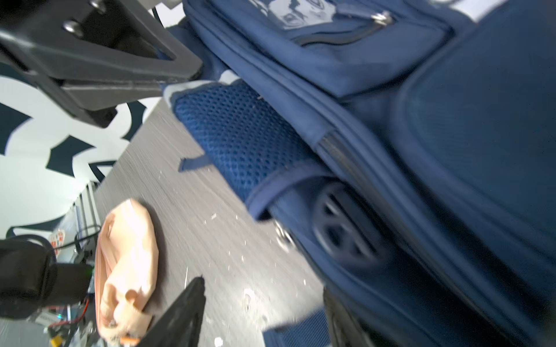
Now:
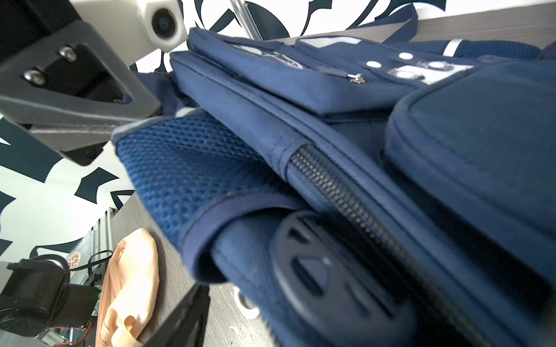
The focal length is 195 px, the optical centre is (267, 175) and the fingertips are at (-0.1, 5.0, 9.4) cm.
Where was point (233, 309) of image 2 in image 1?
[246, 274]
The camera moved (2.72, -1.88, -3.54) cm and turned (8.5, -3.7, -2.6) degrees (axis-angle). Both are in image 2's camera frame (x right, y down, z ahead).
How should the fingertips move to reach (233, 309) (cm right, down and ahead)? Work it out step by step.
In image 1: (246, 274)
Lens distortion: small
Corrected for the turn = (246, 274) rotated by (-8.5, 3.7, 2.6) degrees = (252, 312)
Parallax in x = 252 - 233 = 19 px
Pixels from centre = 252 - 267 = -15 px
Depth = (focal length * move right - pixels from centre * move ahead) / parallax = (195 * 2.72 - (-15) * (-3.54)) / 19 = (530.4 - 53.1) / 19 = 477.3 / 19 = 25.1 cm
Right of the camera ≈ -4.3 cm
Down from the camera ≈ 16.2 cm
Offset = (right, down, depth) - fingertips = (-4.3, 16.2, 25.1) - (-0.1, 5.0, 9.4) = (-4.2, 11.2, 15.7) cm
Would closing now pinch that exact spot? no
